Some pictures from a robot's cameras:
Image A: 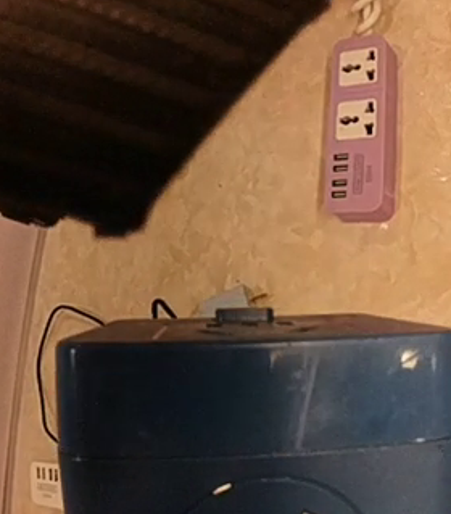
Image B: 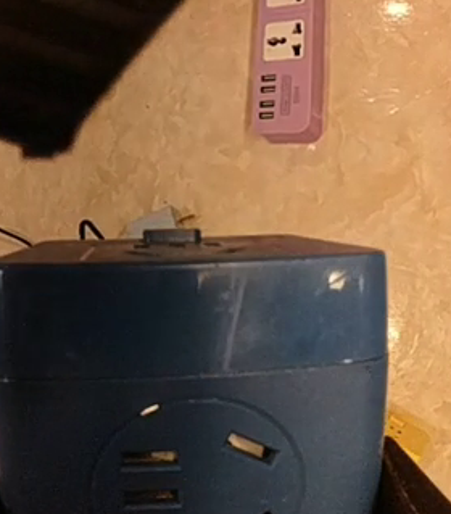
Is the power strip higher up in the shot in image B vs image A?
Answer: yes
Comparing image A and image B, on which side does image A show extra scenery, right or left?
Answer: left
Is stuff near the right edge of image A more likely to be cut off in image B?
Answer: no
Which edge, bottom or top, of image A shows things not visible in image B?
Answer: top
